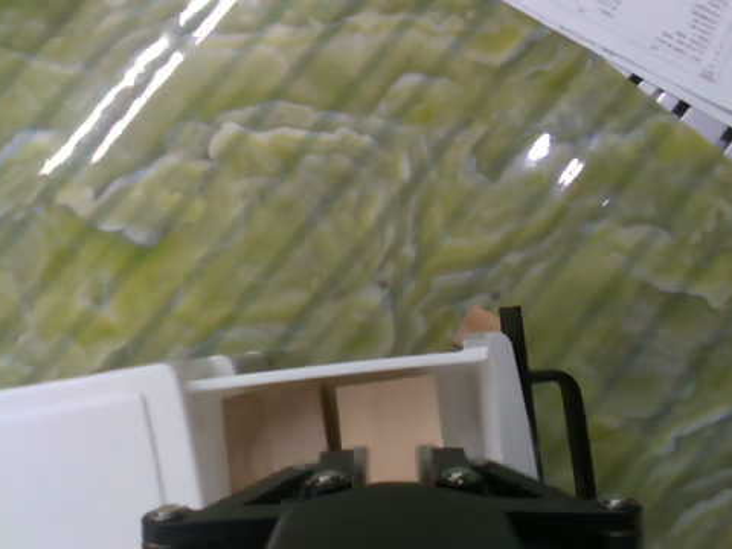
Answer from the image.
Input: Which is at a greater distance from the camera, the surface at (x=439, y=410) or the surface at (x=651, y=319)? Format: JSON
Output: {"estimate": "surface at (x=651, y=319)"}
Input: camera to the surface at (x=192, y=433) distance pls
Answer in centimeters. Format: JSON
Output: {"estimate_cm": 30}
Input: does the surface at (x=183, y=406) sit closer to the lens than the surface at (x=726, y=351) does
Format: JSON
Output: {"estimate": true}
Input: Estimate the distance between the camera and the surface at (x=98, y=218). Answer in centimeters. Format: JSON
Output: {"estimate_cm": 51}
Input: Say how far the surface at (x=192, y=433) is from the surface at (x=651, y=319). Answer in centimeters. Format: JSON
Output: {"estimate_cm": 34}
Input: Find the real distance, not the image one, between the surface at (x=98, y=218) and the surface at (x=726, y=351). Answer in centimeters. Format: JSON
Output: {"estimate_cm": 46}
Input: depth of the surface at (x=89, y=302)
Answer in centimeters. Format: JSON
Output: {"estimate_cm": 50}
